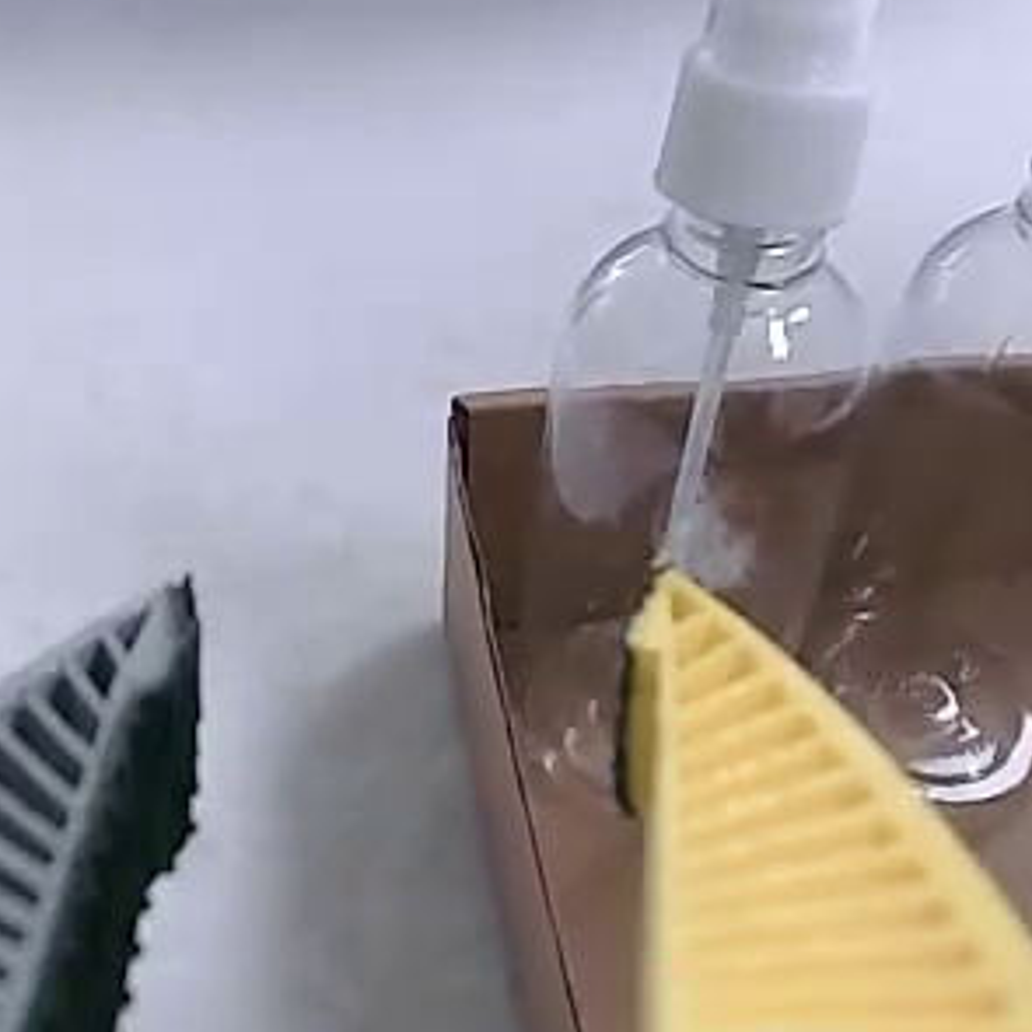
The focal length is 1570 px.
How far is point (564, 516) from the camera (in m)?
0.218
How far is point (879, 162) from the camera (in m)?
0.394
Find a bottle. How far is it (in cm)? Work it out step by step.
Location: (722, 292)
Opposite edges: (587, 283), (867, 346)
Apparent size = sqrt((867 - 587)^2 + (346 - 283)^2) = 287 px
Physical size ≈ 3.8 cm
Depth = focal length * physical size / apparent size = 1570 * 3.8 / 287 = 20.8 cm
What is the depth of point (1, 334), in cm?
34.4
